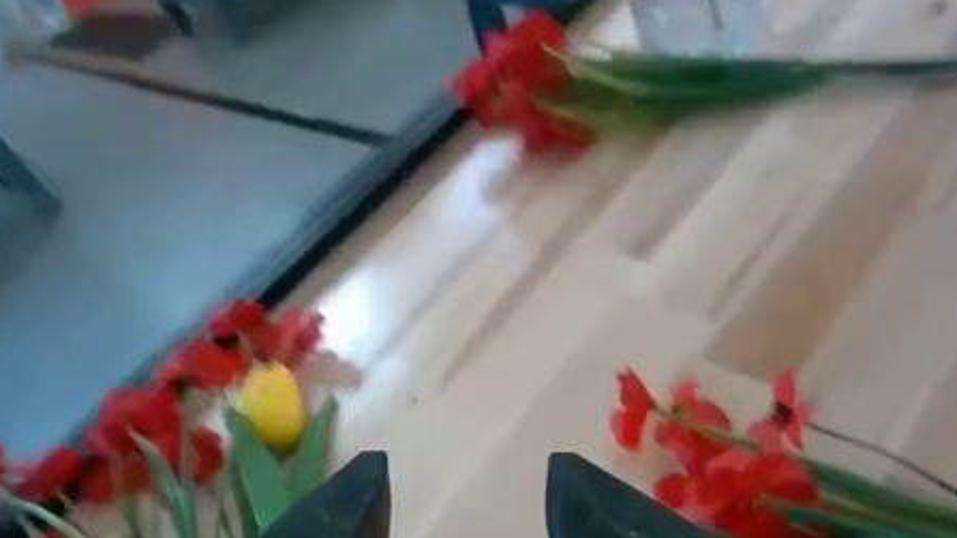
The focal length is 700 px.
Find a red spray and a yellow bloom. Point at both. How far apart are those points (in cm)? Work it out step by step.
Red spray: pixel (728, 459), depth ≈ 23.8 cm
Yellow bloom: pixel (272, 408), depth ≈ 33.8 cm
Difference in the image plane ≈ 17.7 cm
Depth difference = 33.8 - 23.8 = 10.0 cm
Distance = sqrt(difference in the image plane^2 + depth difference^2) = sqrt(17.7^2 + 10.0^2) = 20.3 cm
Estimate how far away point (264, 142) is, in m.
2.628
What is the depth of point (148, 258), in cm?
238.1
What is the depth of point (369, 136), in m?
2.384
